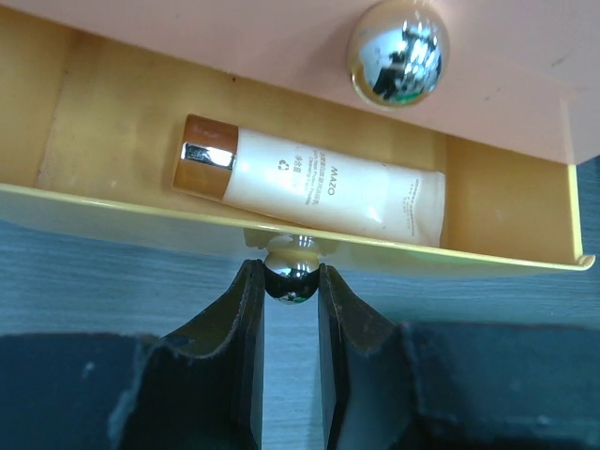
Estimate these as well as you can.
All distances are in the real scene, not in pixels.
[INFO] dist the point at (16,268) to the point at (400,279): 274 millimetres
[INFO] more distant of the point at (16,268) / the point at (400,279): the point at (400,279)
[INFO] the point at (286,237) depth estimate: 122 millimetres
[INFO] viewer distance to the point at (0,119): 141 millimetres
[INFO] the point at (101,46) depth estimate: 180 millimetres
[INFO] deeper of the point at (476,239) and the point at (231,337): the point at (476,239)
